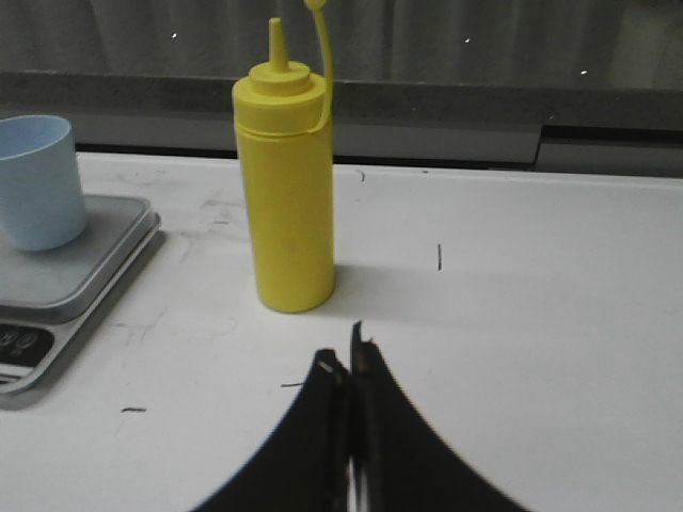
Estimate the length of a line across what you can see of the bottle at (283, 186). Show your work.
Real size ≈ 19.7 cm
Endpoints: (282, 29), (284, 312)
Size in pixels = sqrt((284 - 282)^2 + (312 - 29)^2) = 283 px
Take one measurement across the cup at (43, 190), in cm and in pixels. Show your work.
Real size ≈ 10.3 cm
Endpoints: (43, 115), (43, 249)
Size in pixels = 249 - 115 = 134 px
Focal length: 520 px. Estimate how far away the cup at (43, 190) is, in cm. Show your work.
Distance from the camera = focal length * real size / size in pixels = 520 * 10.3 / 134 = 40.0 cm
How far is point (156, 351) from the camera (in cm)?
37.0
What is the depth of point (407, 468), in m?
0.07
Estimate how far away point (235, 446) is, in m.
0.31
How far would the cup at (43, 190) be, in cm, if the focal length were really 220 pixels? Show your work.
Distance from the camera = focal length * real size / size in pixels = 220 * 10.3 / 134 = 16.9 cm
